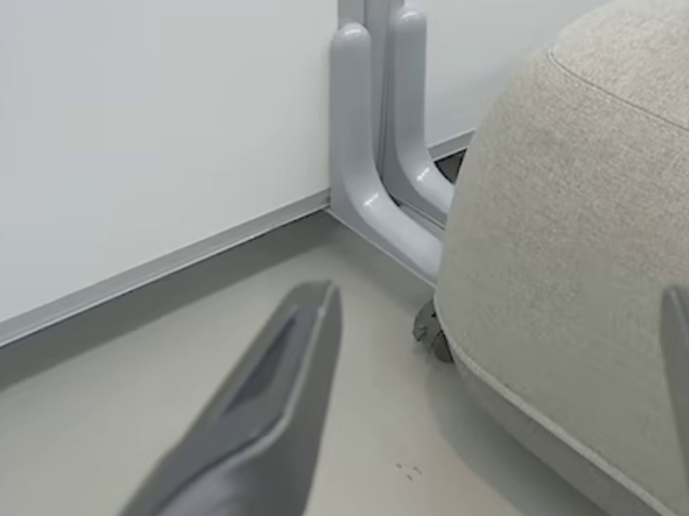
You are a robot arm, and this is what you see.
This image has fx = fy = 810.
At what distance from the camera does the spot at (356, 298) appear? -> 76.6cm
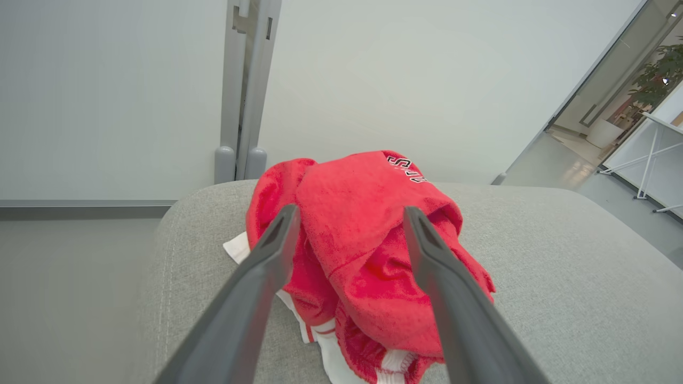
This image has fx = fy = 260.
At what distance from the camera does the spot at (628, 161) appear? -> 285.8cm
